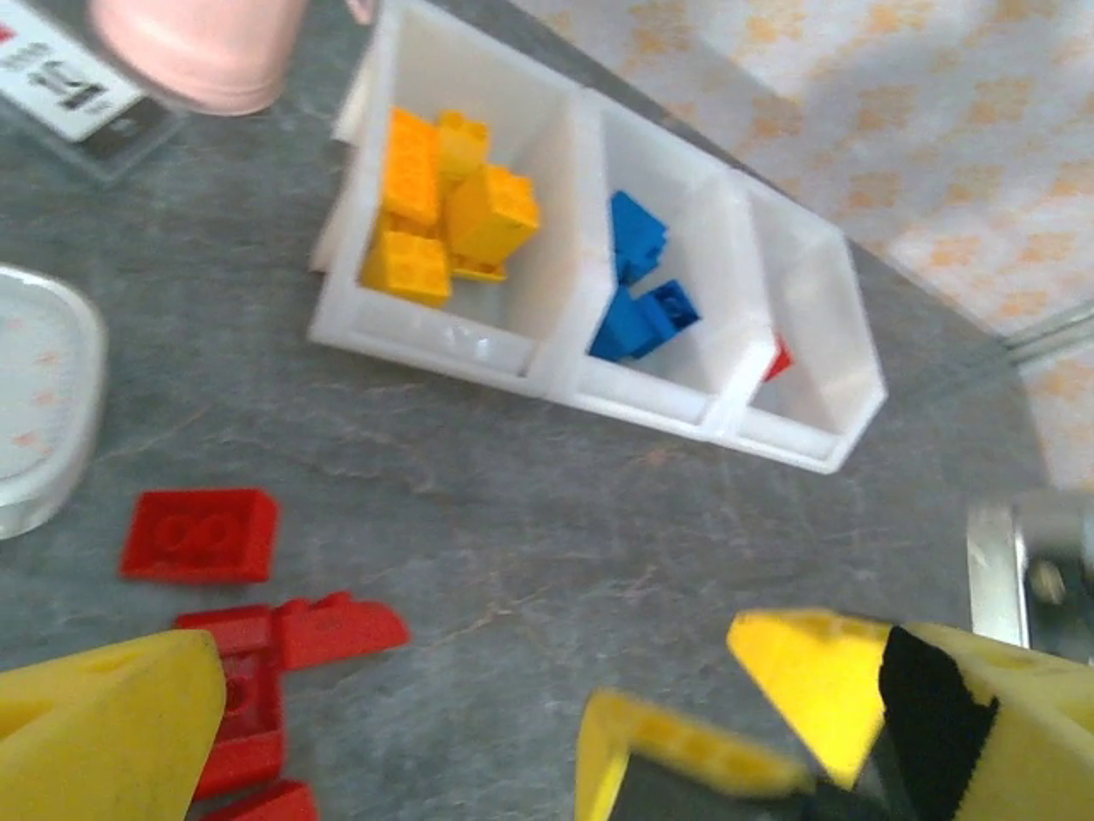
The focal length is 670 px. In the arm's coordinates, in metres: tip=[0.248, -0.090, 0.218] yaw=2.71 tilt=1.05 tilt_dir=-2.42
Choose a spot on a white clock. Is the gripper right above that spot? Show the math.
White clock: at (52, 329)
Where the gripper would land: (248, 712)
Offset right in the image ≈ -0.090 m
Offset up in the image ≈ 0.121 m
Image right, in the arm's axes = (cos(yaw), sin(yaw)) = (cos(2.71), sin(2.71)) = (-0.908, 0.418)
Image up, in the arm's axes = (-sin(yaw), cos(yaw)) = (-0.418, -0.908)
Move = offset right × image right + offset up × image up = -0.090 × (-0.908, 0.418) + 0.121 × (-0.418, -0.908) = (0.031, -0.147) m
Target = tip + move = (0.248, -0.090) + (0.031, -0.147) = (0.279, -0.237) m
Length of the move = √(0.031² + (-0.147)²) = 0.150 m
Lined up (within 0.02 m)? 0.150 ≥ 0.02, so no
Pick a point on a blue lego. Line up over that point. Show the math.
Blue lego: at (640, 238)
Where the gripper would land: (248, 712)
Offset right in the image ≈ 0.166 m
Offset up in the image ≈ 0.259 m
Image right, in the arm's axes = (cos(yaw), sin(yaw)) = (cos(2.71), sin(2.71)) = (-0.908, 0.418)
Image up, in the arm's axes = (-sin(yaw), cos(yaw)) = (-0.418, -0.908)
Move = offset right × image right + offset up × image up = 0.166 × (-0.908, 0.418) + 0.259 × (-0.418, -0.908) = (-0.259, -0.166) m
Target = tip + move = (0.248, -0.090) + (-0.259, -0.166) = (-0.011, -0.256) m
Length of the move = √((-0.259)² + (-0.166)²) = 0.308 m
Lined up to begin with (within 0.02 m)? 0.308 ≥ 0.02, so no
